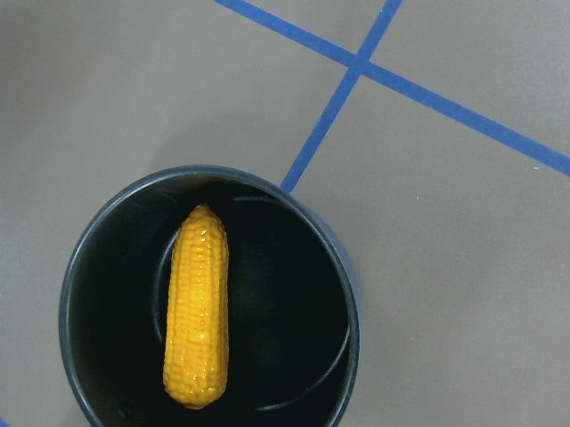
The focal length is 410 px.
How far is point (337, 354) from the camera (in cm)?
28.1
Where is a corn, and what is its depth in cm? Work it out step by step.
Position in the image: (194, 373)
Endpoints: (192, 408), (206, 204)
Span in the image = sqrt((206 - 192)^2 + (408 - 204)^2) = 204 px
Real span: about 13.7 cm
Depth = focal length * real span / span in the image = 410 * 13.7 / 204 = 27.5 cm
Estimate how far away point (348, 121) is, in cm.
29.0
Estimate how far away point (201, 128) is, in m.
0.317
